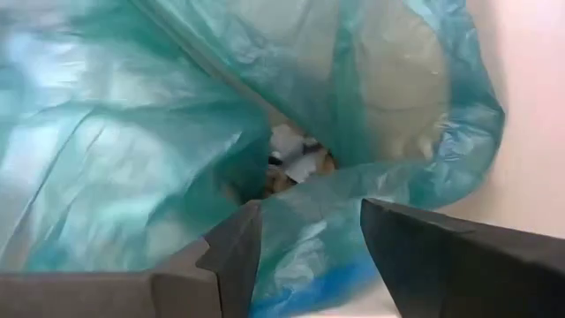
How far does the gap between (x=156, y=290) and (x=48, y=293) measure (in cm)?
1.3

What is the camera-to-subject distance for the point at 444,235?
0.210ft

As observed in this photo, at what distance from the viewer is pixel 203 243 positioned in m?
0.072

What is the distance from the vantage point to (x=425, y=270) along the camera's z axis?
6.3cm

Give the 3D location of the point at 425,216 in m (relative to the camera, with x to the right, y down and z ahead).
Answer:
(0.037, 0.014, 0.073)

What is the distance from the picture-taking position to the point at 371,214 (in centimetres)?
9.7

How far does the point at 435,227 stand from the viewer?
0.066m

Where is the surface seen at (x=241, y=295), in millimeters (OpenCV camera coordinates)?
(-12, 38, 80)

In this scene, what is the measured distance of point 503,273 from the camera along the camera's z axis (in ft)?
0.162

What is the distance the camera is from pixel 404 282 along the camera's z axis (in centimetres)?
7.4

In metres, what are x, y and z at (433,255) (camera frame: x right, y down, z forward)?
(0.033, 0.021, 0.063)

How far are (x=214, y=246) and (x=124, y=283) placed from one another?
0.111ft

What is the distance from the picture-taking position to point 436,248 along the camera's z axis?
0.217 ft

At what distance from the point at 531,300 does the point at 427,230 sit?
0.031 meters

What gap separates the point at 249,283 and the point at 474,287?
0.060m

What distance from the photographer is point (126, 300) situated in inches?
1.47
